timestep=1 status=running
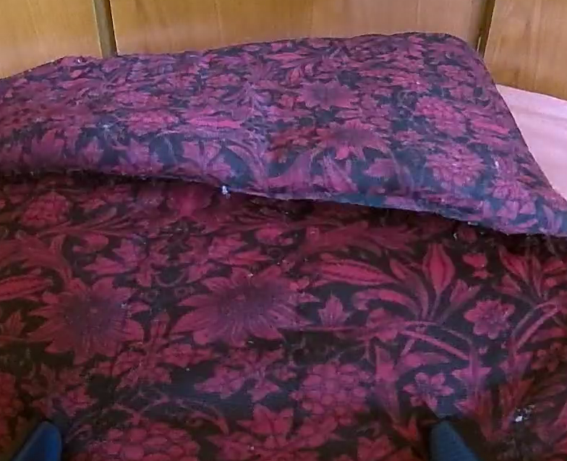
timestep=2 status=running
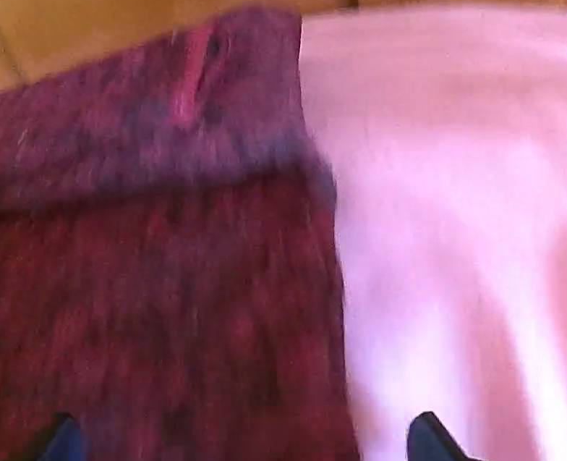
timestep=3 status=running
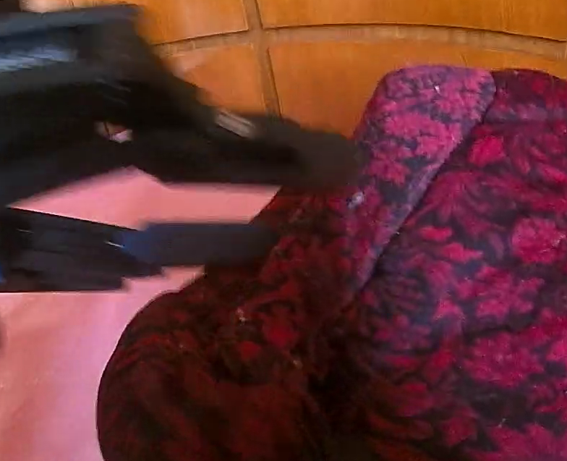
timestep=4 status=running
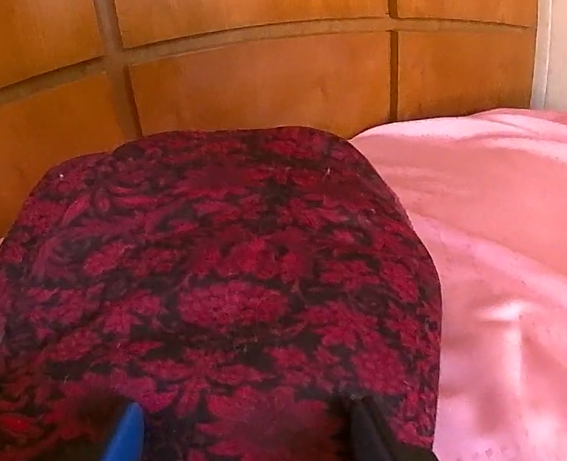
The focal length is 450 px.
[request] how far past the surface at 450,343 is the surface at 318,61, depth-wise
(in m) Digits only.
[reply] 0.317
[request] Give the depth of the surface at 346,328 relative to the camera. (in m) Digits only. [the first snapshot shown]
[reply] 0.123
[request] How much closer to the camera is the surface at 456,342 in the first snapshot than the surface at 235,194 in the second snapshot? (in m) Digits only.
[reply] 0.076
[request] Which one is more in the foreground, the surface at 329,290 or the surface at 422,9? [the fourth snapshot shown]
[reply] surface at 329,290
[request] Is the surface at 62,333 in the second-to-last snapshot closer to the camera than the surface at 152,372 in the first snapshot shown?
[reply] no
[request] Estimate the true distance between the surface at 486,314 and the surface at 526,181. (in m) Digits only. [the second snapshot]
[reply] 0.093
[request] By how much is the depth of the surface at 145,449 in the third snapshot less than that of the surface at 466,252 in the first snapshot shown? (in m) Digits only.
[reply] 0.075
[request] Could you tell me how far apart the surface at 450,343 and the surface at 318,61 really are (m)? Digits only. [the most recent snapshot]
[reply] 0.436
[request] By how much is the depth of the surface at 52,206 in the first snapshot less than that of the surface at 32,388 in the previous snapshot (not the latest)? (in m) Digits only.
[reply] 0.063
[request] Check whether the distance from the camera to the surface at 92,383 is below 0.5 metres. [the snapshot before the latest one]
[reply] yes
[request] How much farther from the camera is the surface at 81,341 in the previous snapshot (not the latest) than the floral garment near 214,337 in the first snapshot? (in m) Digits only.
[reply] 0.135
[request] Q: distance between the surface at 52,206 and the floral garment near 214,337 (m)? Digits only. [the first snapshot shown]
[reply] 0.095
